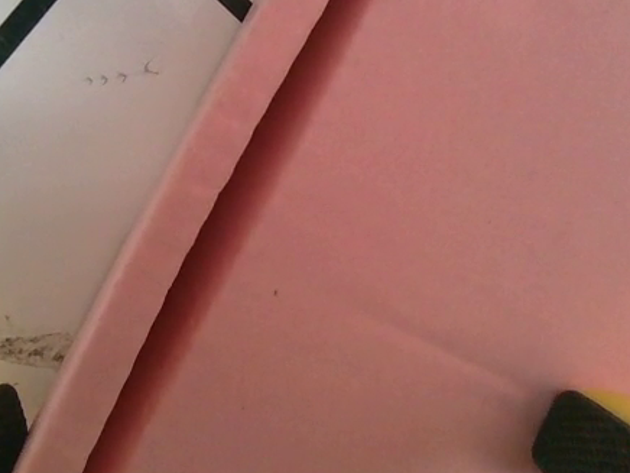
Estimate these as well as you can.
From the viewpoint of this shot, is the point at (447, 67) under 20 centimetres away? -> Yep.
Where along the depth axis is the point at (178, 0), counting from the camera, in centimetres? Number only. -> 9.5
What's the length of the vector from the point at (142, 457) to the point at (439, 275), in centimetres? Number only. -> 5.8
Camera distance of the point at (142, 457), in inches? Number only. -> 3.4
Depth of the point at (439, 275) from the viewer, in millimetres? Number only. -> 104
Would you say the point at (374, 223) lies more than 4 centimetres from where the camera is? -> Yep.
